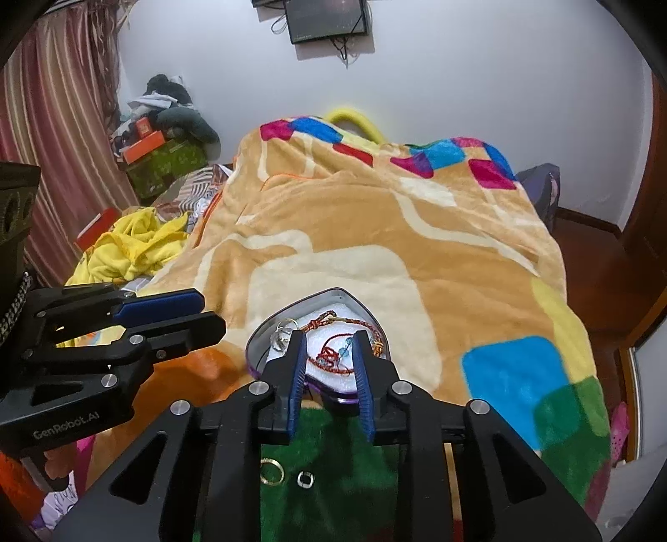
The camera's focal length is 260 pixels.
How far away from the viewer does the surface at x=345, y=101 sit?

1141 mm.

The surface at x=126, y=192 and the patchwork blanket at x=375, y=233: distance?

1906 mm.

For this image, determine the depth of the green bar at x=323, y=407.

No green bar in this image.

